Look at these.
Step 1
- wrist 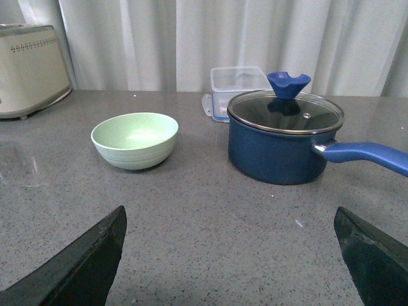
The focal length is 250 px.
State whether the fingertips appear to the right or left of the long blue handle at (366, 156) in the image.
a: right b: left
b
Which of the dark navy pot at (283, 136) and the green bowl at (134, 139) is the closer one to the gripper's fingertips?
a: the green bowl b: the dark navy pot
b
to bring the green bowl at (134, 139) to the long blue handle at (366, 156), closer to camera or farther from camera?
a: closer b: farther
a
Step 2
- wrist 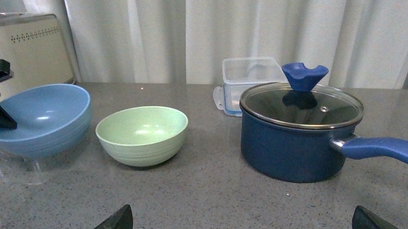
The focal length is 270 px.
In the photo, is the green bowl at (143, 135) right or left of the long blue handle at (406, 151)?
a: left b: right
a
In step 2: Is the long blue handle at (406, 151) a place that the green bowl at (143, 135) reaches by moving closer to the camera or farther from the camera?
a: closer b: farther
a
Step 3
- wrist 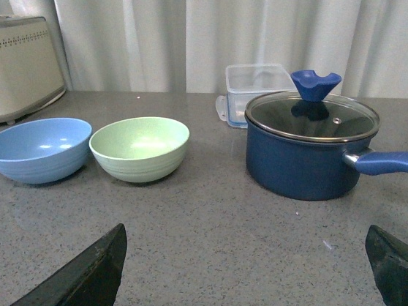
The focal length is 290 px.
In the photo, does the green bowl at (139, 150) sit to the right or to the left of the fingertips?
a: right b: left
b
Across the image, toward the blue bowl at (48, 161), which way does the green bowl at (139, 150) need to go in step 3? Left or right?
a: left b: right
a
